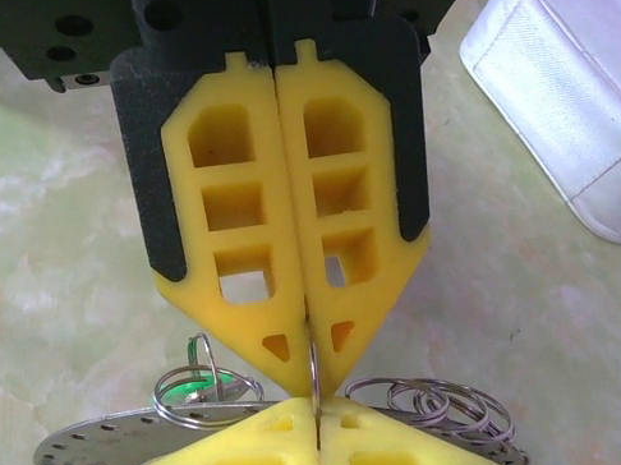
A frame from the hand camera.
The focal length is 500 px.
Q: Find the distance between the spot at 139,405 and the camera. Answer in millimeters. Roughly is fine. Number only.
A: 250
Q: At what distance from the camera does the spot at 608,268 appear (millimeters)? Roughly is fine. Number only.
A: 391
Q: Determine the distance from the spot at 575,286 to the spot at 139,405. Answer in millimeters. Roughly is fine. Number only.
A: 313
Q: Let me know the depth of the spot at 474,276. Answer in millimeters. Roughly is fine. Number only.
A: 351
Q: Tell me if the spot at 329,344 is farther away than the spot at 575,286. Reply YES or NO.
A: NO
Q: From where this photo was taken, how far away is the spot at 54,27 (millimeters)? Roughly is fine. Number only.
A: 92
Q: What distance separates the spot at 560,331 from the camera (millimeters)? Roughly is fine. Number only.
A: 346
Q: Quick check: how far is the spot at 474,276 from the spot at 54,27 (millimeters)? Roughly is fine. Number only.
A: 314
